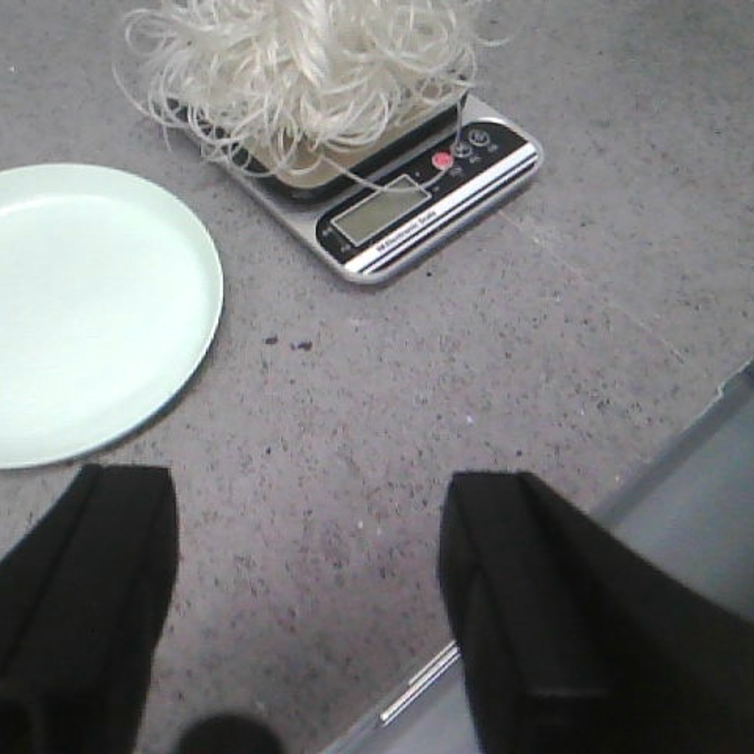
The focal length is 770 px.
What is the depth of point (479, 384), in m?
0.376
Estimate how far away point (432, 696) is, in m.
0.312
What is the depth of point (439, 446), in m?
0.358
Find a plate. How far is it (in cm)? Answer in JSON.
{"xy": [38, 307], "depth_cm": 39.6}
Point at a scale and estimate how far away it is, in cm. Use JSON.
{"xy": [446, 172], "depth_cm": 42.5}
